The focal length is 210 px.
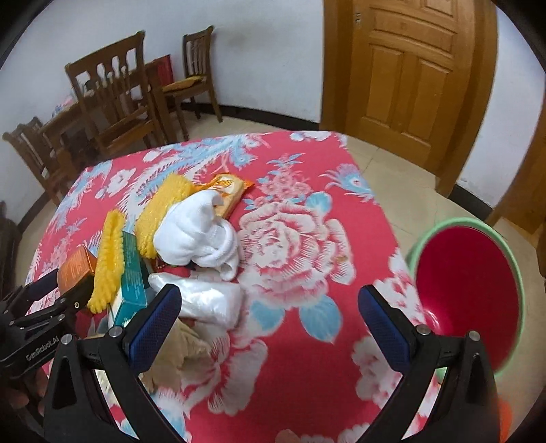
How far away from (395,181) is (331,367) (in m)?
1.242

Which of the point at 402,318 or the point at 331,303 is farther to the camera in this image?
the point at 331,303

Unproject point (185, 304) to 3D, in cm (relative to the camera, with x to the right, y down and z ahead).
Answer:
(-6.2, 5.6, 13.5)

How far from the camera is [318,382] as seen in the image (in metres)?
0.117

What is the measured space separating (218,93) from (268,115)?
0.574 meters

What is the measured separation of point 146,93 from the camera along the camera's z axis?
0.794 meters

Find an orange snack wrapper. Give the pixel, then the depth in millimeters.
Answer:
(229,191), 215 millimeters

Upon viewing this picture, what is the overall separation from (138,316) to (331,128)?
1.467 metres

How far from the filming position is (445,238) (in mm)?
240

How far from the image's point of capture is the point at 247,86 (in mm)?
1396

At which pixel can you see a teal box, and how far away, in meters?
[131, 279], 0.122 meters

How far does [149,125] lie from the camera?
36.40 inches

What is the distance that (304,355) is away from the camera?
131mm

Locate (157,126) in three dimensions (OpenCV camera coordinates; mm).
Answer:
(-645, -567, 969)

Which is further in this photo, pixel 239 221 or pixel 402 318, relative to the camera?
pixel 239 221

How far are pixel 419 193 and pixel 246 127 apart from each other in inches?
53.96

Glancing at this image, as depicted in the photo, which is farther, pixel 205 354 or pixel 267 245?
pixel 267 245

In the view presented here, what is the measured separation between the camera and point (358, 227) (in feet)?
0.668

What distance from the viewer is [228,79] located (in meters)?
1.422

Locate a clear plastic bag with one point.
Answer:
(208,300)
